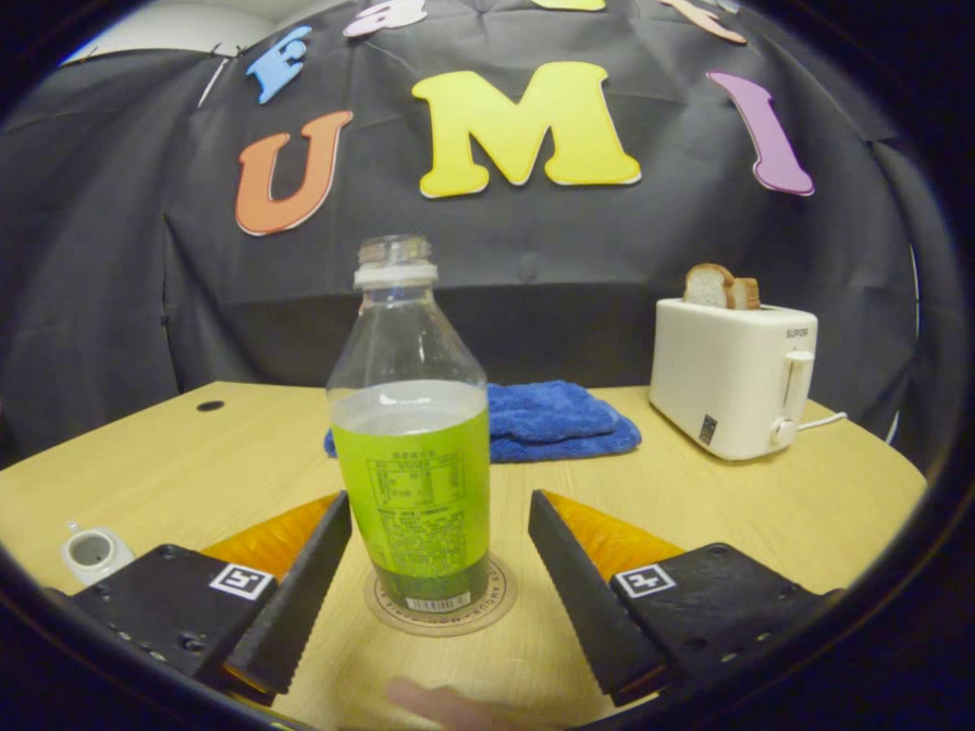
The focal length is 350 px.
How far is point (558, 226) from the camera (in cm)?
47.2
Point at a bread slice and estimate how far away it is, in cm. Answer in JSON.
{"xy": [707, 277], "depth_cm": 31.3}
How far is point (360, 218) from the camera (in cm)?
57.2
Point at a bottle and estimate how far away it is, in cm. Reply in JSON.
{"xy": [408, 384], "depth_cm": 11.2}
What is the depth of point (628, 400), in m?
0.453
